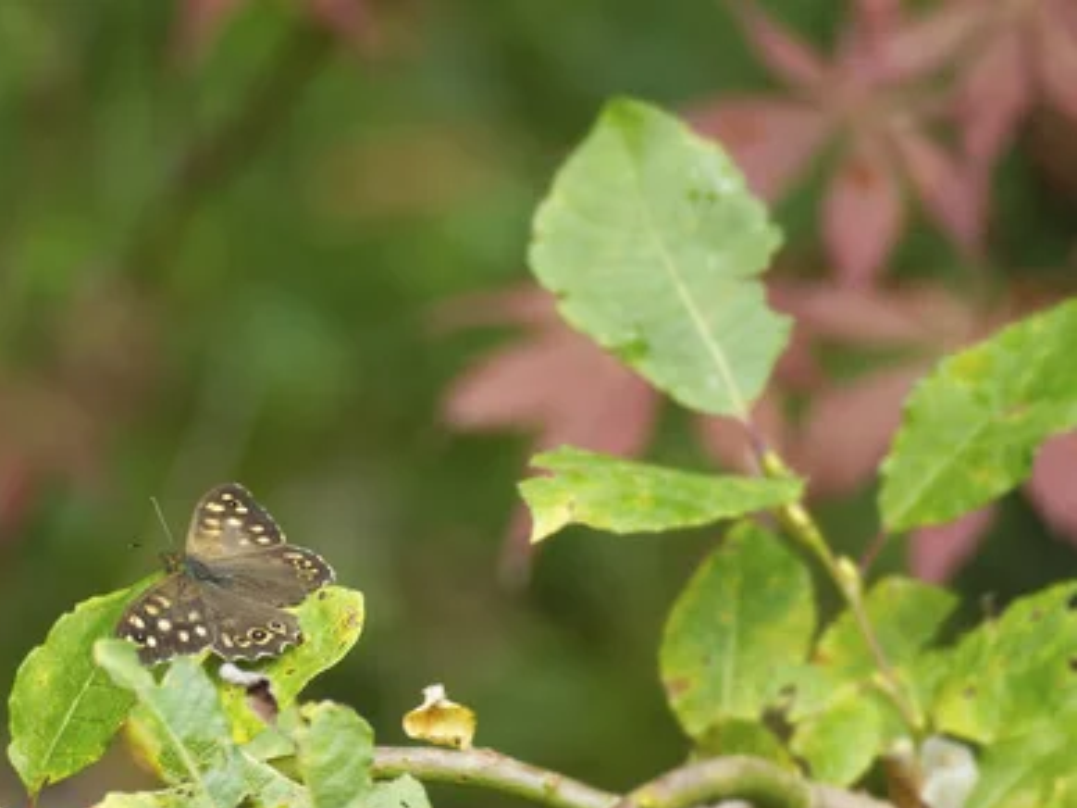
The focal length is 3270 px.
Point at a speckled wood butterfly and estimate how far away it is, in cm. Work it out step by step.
Location: (226, 587)
Edges: (140, 651), (295, 545)
Size in pixels = sqrt((295 - 140)**2 + (651 - 545)**2) = 188 px
Real size ~ 4.6 cm
Depth = focal length * real size / size in pixels = 3270 * 4.6 / 188 = 80.0 cm
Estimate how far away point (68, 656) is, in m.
0.690
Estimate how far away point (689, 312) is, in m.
0.833
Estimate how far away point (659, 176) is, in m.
0.839
